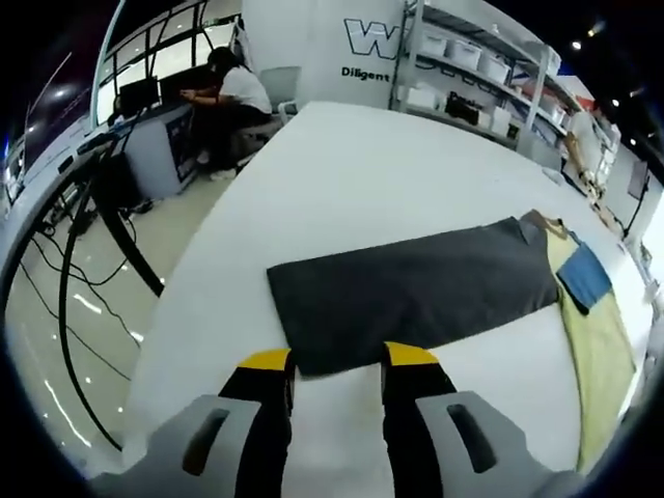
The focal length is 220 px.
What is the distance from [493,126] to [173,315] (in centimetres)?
271.2

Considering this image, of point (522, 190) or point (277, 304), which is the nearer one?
point (277, 304)

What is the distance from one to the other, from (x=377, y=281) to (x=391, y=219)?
0.088 metres

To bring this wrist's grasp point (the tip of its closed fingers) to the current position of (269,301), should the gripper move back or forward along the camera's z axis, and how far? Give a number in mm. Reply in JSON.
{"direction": "forward", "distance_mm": 27}

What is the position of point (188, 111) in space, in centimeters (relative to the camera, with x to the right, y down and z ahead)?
(-120.4, -111.3, 121.5)

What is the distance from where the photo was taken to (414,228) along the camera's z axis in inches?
8.76

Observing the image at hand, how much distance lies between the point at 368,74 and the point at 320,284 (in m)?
2.573

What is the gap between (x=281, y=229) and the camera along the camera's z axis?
0.671 ft

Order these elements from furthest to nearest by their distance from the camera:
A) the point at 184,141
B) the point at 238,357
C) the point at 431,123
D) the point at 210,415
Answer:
1. the point at 184,141
2. the point at 431,123
3. the point at 238,357
4. the point at 210,415

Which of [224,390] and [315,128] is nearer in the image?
[224,390]

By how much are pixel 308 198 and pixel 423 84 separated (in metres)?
2.216

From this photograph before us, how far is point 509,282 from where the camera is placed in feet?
0.569

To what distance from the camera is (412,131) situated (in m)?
0.549

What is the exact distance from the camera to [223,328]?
0.431 feet

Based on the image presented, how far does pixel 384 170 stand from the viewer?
1.038 feet

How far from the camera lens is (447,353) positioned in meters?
0.130

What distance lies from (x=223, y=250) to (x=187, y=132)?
1852 millimetres

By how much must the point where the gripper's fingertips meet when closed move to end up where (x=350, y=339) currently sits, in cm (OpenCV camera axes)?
(1.1, 0.9, 1.1)

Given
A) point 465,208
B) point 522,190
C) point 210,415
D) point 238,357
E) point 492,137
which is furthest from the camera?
point 492,137

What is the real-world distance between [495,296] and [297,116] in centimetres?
63.3

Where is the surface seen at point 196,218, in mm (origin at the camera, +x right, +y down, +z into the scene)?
(-998, -217, 1329)

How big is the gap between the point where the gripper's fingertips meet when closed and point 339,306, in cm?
3.0

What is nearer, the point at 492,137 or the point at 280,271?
the point at 280,271

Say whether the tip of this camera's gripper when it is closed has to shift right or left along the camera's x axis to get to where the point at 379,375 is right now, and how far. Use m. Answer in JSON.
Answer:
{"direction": "right", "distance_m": 0.029}

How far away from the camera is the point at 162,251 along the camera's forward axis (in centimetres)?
109.8

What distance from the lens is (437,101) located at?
156.5 cm

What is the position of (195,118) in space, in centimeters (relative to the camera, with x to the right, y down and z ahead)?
(-112.6, -103.6, 125.5)
